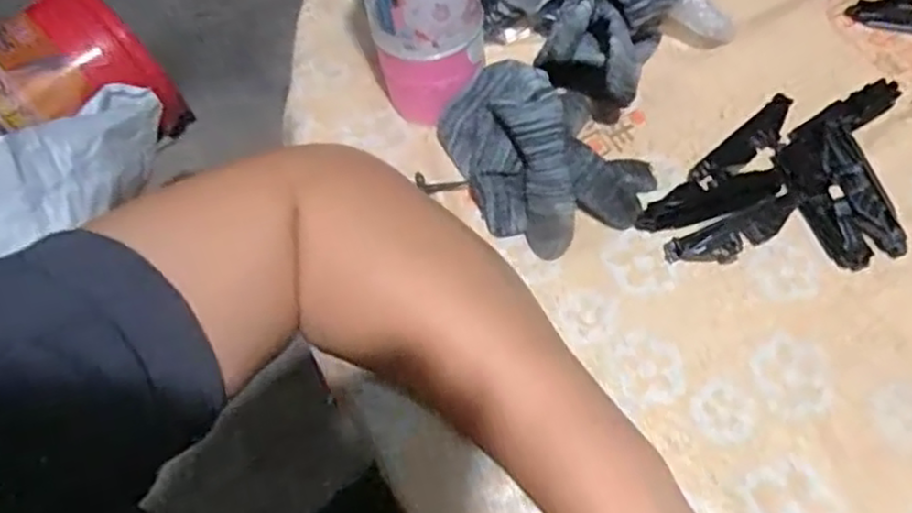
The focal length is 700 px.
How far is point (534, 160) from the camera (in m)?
0.343
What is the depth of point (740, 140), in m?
0.393
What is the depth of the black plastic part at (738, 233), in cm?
36.1
